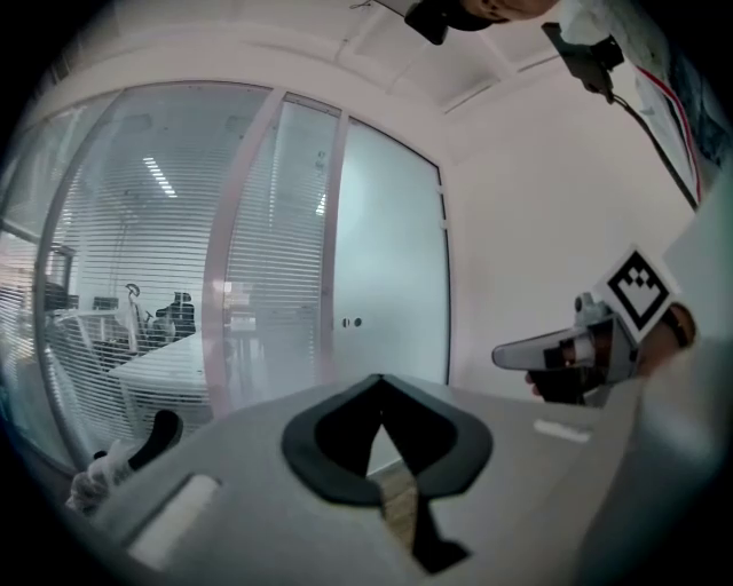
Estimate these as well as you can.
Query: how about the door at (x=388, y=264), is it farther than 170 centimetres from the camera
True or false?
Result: False.
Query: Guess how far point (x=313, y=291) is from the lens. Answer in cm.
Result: It's about 66.3 centimetres away.
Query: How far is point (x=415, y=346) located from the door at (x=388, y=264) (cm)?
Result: roughly 48.6 centimetres
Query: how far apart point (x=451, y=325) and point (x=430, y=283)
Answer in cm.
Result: It's about 35.0 centimetres.
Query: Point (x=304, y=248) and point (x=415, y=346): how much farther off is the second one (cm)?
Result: Depth difference is 29.5 centimetres.
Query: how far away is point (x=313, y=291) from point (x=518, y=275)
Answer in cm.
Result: Close to 124.3 centimetres.
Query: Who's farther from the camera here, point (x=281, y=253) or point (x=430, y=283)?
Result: Point (x=430, y=283) is more distant.
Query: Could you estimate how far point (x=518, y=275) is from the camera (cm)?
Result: It's 93.4 centimetres away.
